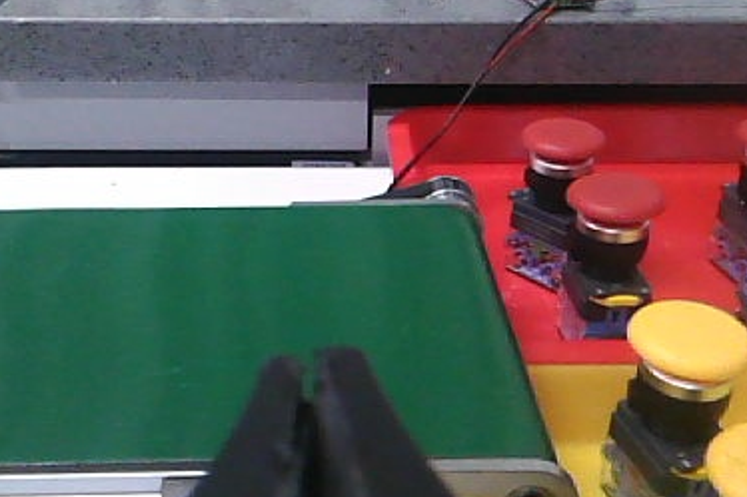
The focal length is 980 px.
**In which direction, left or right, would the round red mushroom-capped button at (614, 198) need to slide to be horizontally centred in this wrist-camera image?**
left

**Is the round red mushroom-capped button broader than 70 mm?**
no

